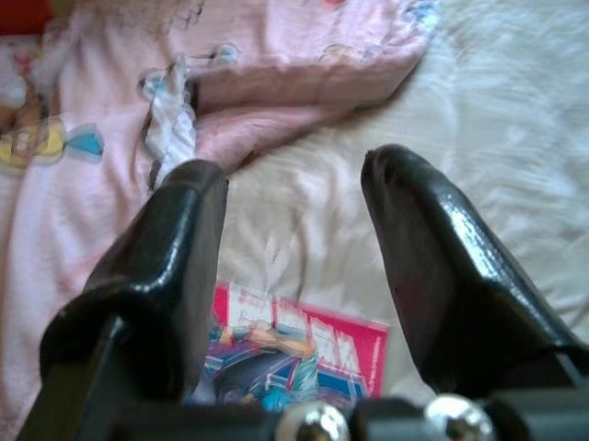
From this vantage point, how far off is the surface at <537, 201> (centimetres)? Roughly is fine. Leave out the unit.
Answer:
44
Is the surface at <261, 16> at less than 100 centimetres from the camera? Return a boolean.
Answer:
True
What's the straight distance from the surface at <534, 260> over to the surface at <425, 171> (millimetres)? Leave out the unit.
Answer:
405
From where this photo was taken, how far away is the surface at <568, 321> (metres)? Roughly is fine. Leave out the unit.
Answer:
0.35
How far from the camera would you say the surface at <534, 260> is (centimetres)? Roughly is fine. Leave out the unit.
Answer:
39
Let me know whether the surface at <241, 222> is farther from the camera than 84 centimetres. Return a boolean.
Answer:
False
